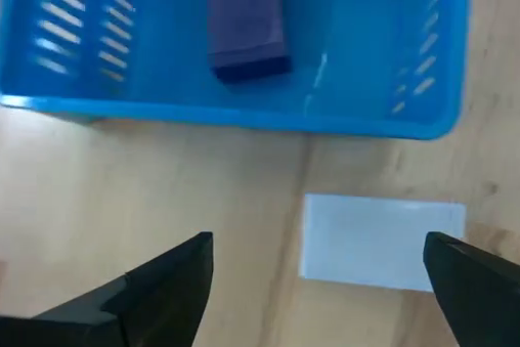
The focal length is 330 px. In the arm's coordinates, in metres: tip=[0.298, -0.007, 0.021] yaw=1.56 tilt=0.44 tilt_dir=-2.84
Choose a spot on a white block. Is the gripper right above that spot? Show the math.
White block: at (381, 243)
Going straight down, the gripper lands at: (326, 237)
Offset right in the picture ≈ 0.023 m
Offset up in the picture ≈ -0.003 m
Picture right, in the arm's axes = (cos(yaw), sin(yaw)) = (cos(1.56), sin(1.56)) = (0.011, 1.000)
Picture up, in the arm's axes = (-sin(yaw), cos(yaw)) = (-1.000, 0.011)
Move = offset right × picture right + offset up × picture up = 0.023 × (0.011, 1.000) + (-0.003) × (-1.000, 0.011) = (0.003, 0.023) m
Goal = tip + move = (0.298, -0.007) + (0.003, 0.023) = (0.301, 0.016) m
Distance to move = √(0.003² + 0.023²) = 0.023 m
Lined up (within 0.02 m)? 0.023 ≥ 0.02, so no
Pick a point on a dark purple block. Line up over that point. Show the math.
Dark purple block: at (248, 38)
Going straight down, the gripper lands at: (326, 237)
Offset right in the picture ≈ -0.033 m
Offset up in the picture ≈ 0.085 m
Picture right, in the arm's axes = (cos(yaw), sin(yaw)) = (cos(1.56), sin(1.56)) = (0.011, 1.000)
Picture up, in the arm's axes = (-sin(yaw), cos(yaw)) = (-1.000, 0.011)
Move = offset right × picture right + offset up × picture up = -0.033 × (0.011, 1.000) + 0.085 × (-1.000, 0.011) = (-0.085, -0.032) m
Goal = tip + move = (0.298, -0.007) + (-0.085, -0.032) = (0.213, -0.039) m
Distance to move = √((-0.085)² + (-0.032)²) = 0.091 m
Lined up before moving (within 0.02 m)? 0.091 ≥ 0.02, so no
